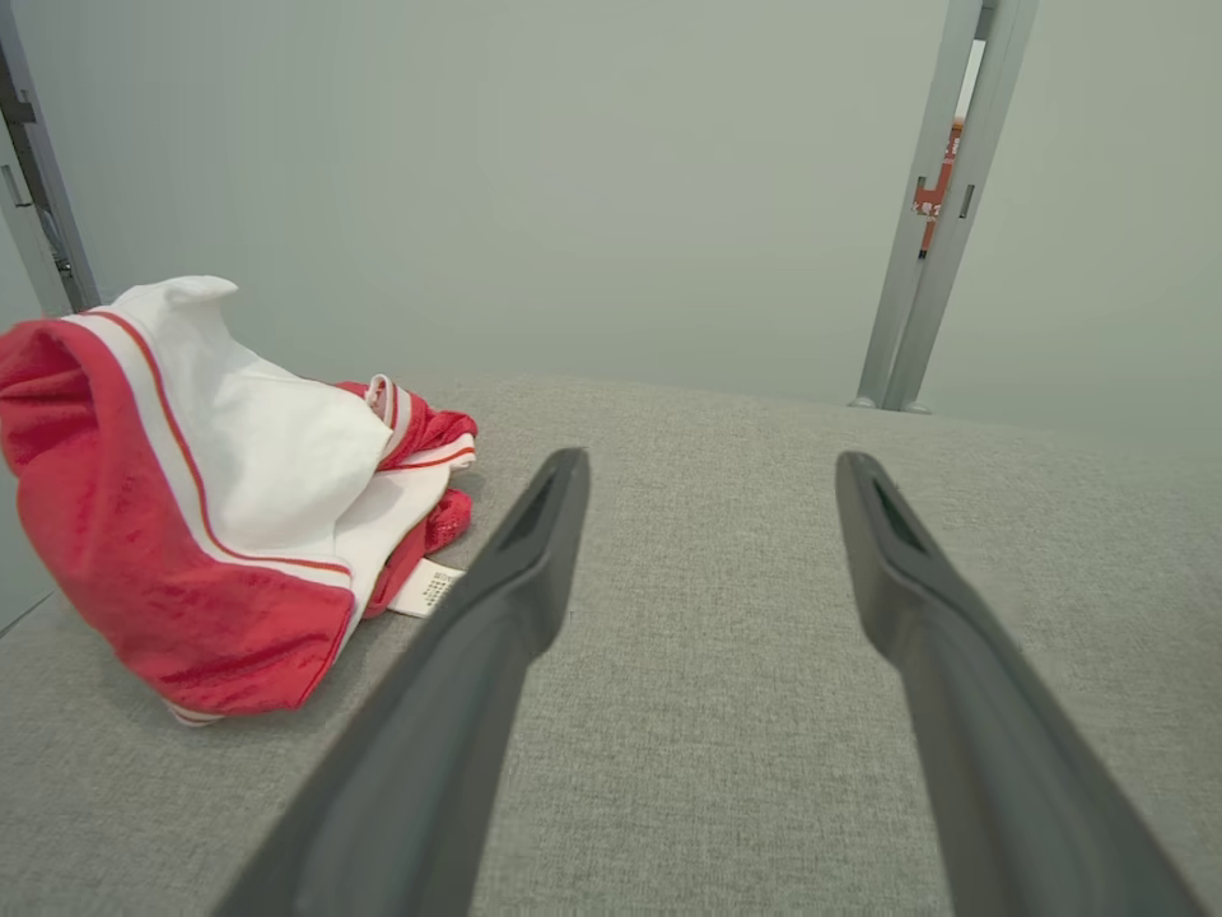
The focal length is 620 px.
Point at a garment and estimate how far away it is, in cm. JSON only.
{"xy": [231, 485], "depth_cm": 22.5}
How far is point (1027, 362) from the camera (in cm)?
73.6
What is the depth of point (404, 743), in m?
0.059
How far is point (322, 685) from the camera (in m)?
0.220
